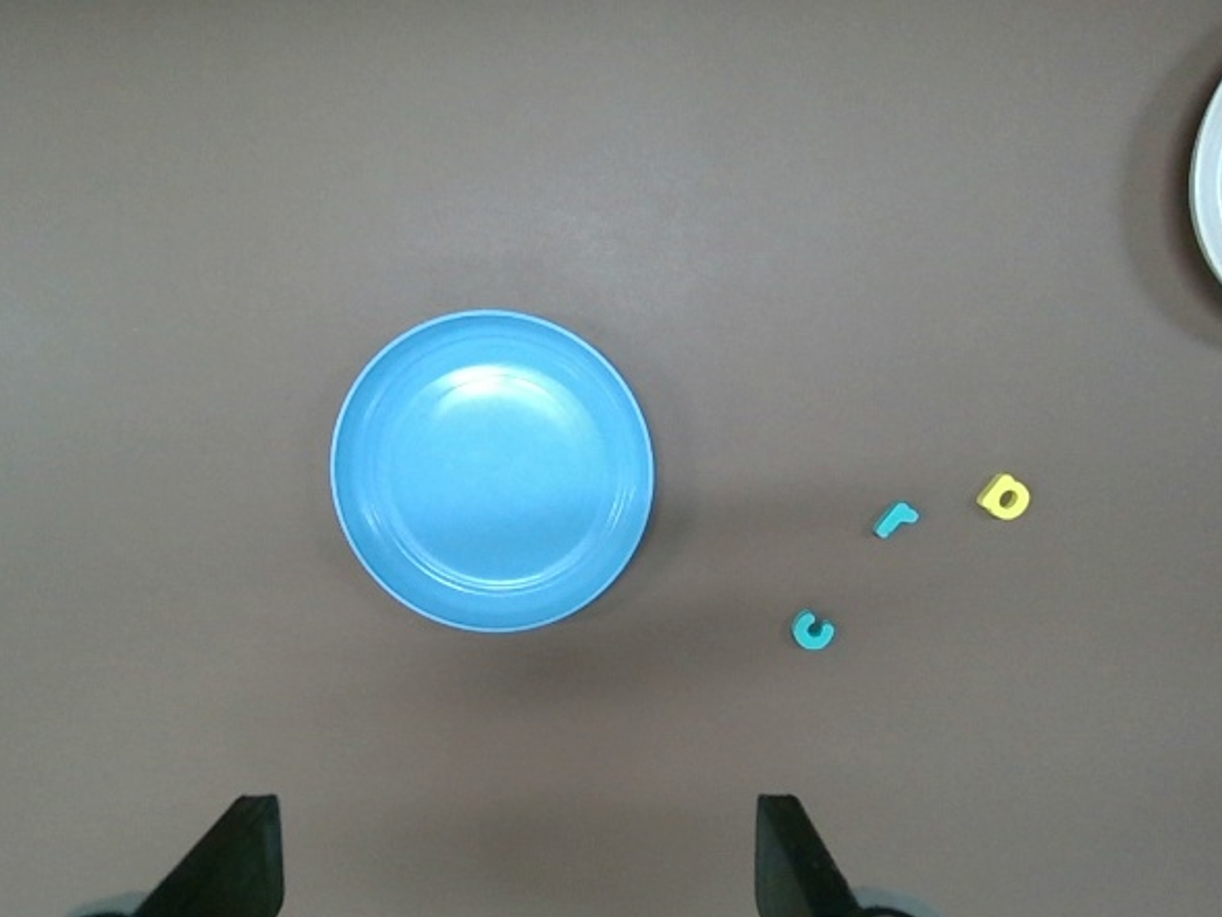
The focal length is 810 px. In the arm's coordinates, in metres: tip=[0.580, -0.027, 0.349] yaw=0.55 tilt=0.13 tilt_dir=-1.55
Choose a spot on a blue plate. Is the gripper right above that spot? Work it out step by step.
Blue plate: pixel (493, 468)
Spot straight below the gripper: (591, 495)
Gap right in the image ≈ -0.062 m
Gap up in the image ≈ 0.018 m
Image right, in the arm's axes = (cos(yaw), sin(yaw)) = (cos(0.55), sin(0.55)) = (0.853, 0.523)
Image up, in the arm's axes = (-sin(yaw), cos(yaw)) = (-0.523, 0.853)
Move = gap right * image right + gap up * image up = -0.062 * (0.853, 0.523) + 0.018 * (-0.523, 0.853) = (-0.062, -0.017) m
New position = tip + move = (0.580, -0.027) + (-0.062, -0.017) = (0.518, -0.044) m
Length of the move = sqrt((-0.062)^2 + (-0.017)^2) = 0.064 m
Lined up (within 0.02 m)? 0.064 >= 0.02, so no
